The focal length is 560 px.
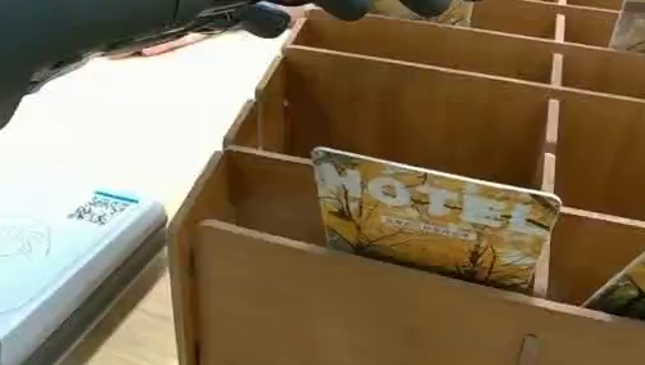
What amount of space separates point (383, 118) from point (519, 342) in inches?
3.54

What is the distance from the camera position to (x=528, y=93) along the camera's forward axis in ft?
0.564

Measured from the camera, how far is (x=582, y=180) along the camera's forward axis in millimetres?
180

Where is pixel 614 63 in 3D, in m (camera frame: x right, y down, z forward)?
(0.097, -0.039, 0.179)

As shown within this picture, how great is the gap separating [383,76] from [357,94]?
1.1 cm

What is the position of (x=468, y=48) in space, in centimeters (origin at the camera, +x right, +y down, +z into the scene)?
(5.1, -4.7, 19.2)

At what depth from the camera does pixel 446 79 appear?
0.589 ft

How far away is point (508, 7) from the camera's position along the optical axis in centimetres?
20.2

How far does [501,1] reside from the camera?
0.663 feet

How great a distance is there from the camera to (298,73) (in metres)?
0.196

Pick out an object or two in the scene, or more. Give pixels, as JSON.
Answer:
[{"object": "flat white sensor", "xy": [48, 257]}]

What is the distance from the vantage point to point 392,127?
193mm

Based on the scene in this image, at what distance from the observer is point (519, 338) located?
0.427 feet

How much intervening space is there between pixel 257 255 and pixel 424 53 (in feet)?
0.323
